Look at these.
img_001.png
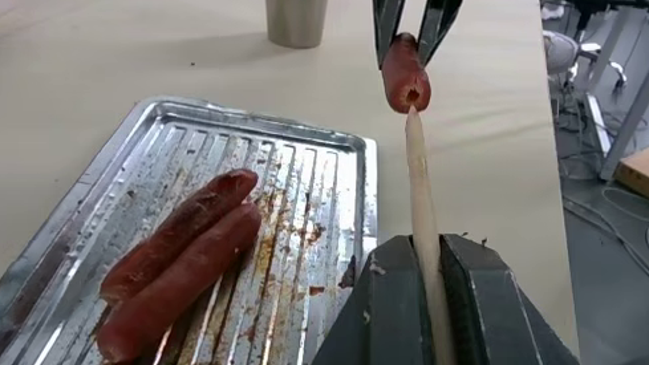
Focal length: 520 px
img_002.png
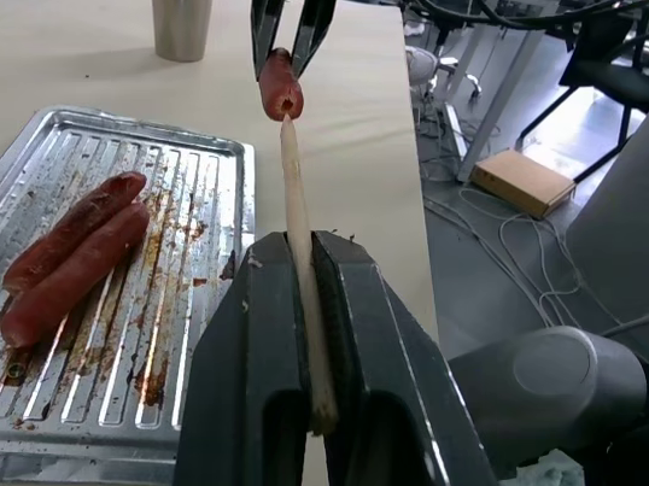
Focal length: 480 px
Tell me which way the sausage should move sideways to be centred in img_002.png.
Right
